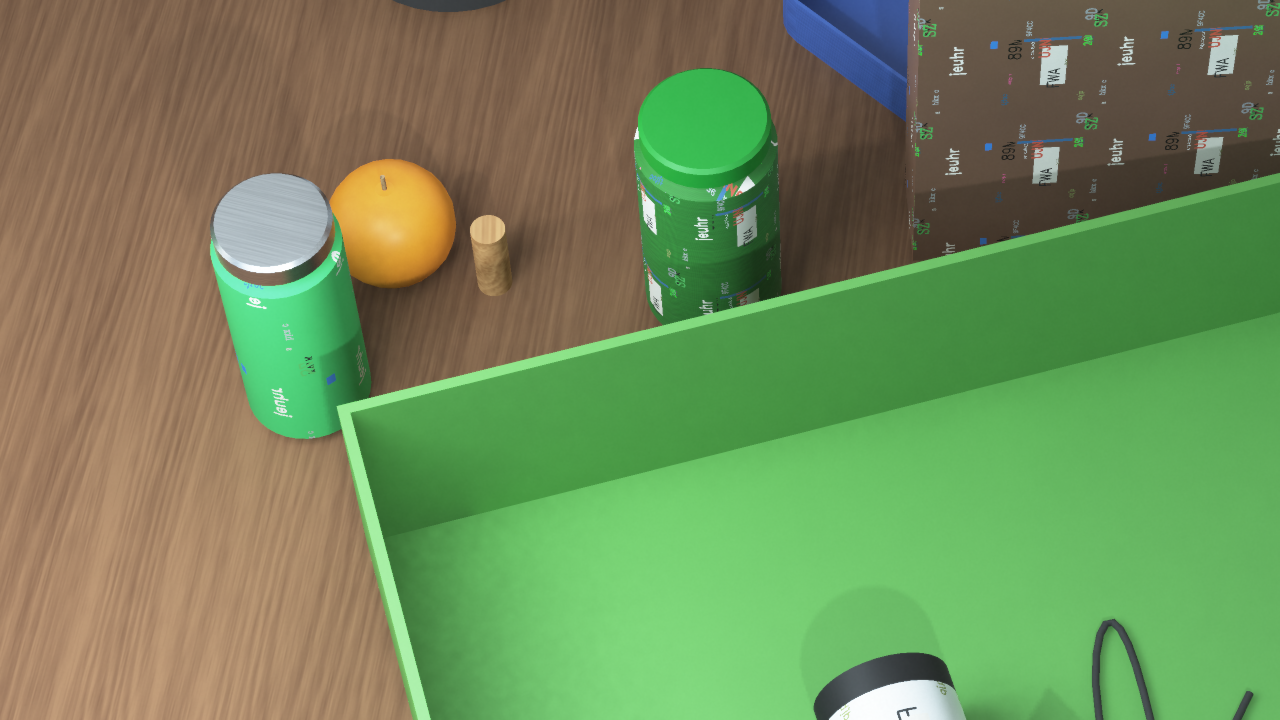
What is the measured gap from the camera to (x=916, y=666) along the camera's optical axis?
164.3 cm

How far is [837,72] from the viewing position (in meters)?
1.916

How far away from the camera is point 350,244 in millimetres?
1813

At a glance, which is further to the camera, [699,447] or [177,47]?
[177,47]

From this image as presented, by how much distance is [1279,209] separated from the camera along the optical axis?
1.735 meters

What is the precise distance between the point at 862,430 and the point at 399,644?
303 mm

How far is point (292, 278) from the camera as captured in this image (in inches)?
66.40

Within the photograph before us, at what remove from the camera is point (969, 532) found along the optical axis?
1.753m

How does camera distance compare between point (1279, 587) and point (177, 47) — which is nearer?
point (1279, 587)

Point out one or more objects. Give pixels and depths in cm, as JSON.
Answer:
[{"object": "jar", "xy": [289, 303], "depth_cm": 169.8}]

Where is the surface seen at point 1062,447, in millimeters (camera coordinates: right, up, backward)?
(210, -43, -1777)

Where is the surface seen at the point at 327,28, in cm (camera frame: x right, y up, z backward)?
(-17.0, 18.1, -194.9)

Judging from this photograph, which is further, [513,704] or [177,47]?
[177,47]

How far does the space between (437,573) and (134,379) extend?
0.200m

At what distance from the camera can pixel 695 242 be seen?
1.744 meters

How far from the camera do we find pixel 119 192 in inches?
74.61

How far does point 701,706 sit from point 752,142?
270 millimetres

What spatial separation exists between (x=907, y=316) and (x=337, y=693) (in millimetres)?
330
